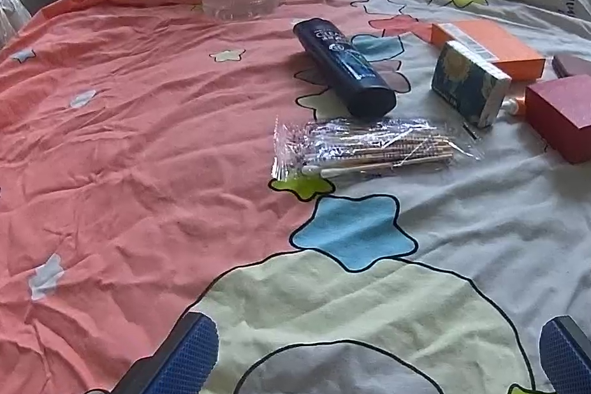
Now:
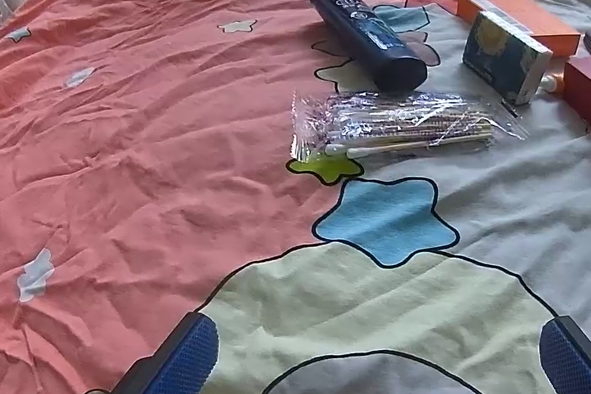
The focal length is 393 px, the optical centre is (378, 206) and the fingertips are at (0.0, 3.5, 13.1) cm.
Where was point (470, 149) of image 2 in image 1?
[431, 169]
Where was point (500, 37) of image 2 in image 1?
[464, 66]
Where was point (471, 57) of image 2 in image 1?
[439, 84]
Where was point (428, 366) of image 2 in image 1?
[385, 355]
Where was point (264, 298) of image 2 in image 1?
[247, 297]
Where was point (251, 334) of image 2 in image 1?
[235, 327]
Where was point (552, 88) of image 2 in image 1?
[514, 111]
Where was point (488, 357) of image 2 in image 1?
[439, 349]
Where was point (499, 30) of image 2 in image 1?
[463, 59]
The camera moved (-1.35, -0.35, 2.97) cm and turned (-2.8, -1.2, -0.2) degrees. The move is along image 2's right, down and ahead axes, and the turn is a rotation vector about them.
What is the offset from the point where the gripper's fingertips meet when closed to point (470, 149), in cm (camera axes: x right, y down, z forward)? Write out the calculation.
In image 1: (431, 169)
Lens distortion: too large to triangulate
Estimated depth ≈ 22.6 cm
Right of the camera = (x - centre x) · depth / focal length = (470 - 378) · 22.6 / 393 = 5.3 cm
Down from the camera = (y - centre y) · depth / focal length = (149 - 206) · 22.6 / 393 = -3.3 cm
From the fingertips = (right, down, depth) - fingertips = (5.3, -3.3, 22.6) - (0.0, 3.5, 13.1) = (5.3, -6.8, 9.5) cm
If I closed now, would that point be between the fingertips? no
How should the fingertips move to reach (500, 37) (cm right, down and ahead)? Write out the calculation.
In image 1: (464, 66)
Lens distortion: too large to triangulate
Estimated depth ≈ 24.8 cm
Right of the camera ≈ 8.6 cm
Down from the camera ≈ -11.8 cm
From the fingertips = (right, down, depth) - fingertips = (8.6, -11.8, 24.8) - (0.0, 3.5, 13.1) = (8.6, -15.3, 11.7) cm
If I closed now, would that point be between the fingertips? no
